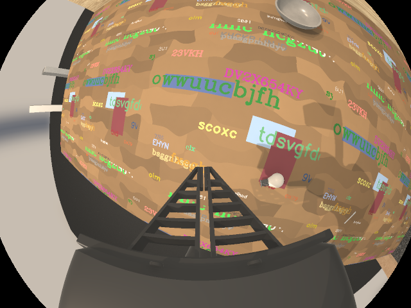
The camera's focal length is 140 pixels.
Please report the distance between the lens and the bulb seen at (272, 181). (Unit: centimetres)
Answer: 17.9 centimetres.
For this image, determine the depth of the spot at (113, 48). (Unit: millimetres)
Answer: 235 millimetres.
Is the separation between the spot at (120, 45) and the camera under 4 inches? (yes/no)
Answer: No.
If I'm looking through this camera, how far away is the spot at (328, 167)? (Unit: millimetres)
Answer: 166 millimetres.
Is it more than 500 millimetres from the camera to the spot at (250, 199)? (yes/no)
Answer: No.
